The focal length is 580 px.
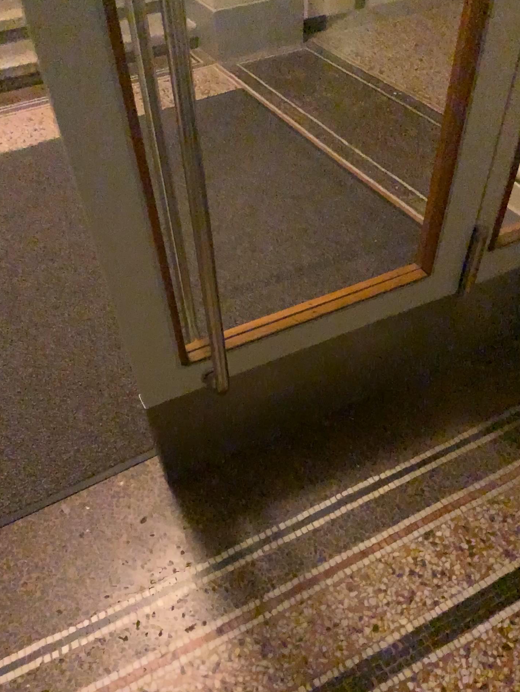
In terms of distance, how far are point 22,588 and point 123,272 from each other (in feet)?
2.70

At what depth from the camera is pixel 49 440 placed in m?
1.62

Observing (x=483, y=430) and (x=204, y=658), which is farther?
(x=483, y=430)

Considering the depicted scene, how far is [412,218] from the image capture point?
2.26 metres

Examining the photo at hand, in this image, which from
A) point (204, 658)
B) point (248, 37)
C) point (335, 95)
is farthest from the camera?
point (248, 37)

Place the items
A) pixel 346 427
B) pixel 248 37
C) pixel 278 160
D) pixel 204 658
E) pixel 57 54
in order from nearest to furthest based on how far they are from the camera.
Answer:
pixel 57 54, pixel 204 658, pixel 346 427, pixel 278 160, pixel 248 37

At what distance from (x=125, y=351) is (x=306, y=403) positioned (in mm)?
578

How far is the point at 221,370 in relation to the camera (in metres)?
1.18

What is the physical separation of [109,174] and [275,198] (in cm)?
161

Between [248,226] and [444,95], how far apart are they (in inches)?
49.0

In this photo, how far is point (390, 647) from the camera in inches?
48.2

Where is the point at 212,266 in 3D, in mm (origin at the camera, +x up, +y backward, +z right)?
(162, -1180, -96)

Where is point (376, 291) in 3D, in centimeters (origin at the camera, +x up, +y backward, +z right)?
(13, -138, 28)

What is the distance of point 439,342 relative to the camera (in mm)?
1627

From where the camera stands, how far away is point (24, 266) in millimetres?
2183

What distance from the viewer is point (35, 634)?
127cm

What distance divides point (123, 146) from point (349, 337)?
753mm

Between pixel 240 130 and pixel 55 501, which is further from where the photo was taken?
pixel 240 130

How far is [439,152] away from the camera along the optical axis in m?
1.19

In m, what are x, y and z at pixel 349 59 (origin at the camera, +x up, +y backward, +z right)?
(1.19, -2.39, 0.37)

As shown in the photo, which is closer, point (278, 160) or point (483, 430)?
point (483, 430)

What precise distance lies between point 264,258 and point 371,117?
1.26 meters

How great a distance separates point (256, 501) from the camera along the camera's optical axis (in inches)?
57.8
